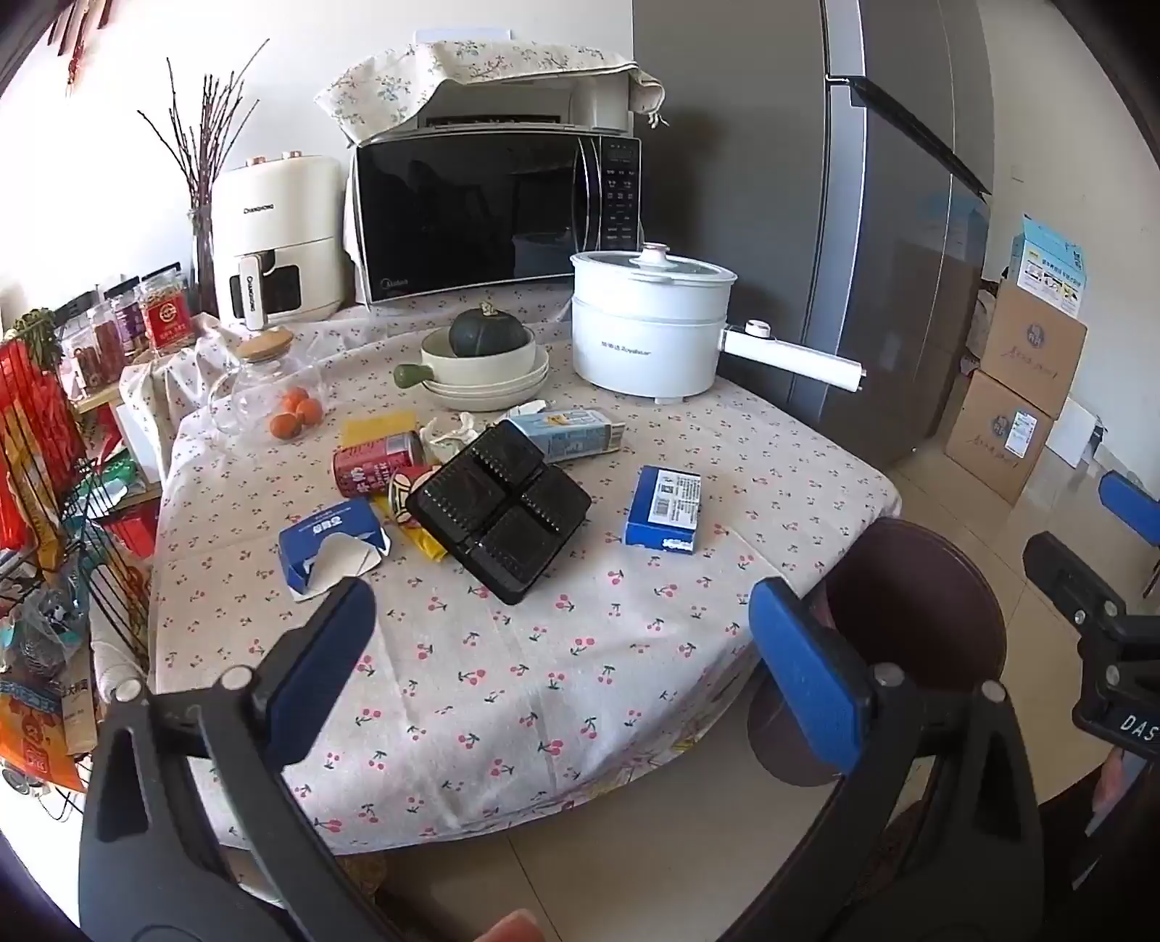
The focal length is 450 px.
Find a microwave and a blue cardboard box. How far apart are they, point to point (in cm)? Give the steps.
Microwave: at (465, 204), depth ≈ 56.1 cm
Blue cardboard box: at (666, 501), depth ≈ 37.1 cm
Gap in the image plane ≈ 46.2 cm
Depth gap = 56.1 - 37.1 = 19.0 cm
Total distance = √(gap in the image plane² + depth gap²) = √(46.2² + 19.0²) = 50.0 cm
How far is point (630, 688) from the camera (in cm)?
25.8
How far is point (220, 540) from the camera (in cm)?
34.7
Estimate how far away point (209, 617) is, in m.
0.274
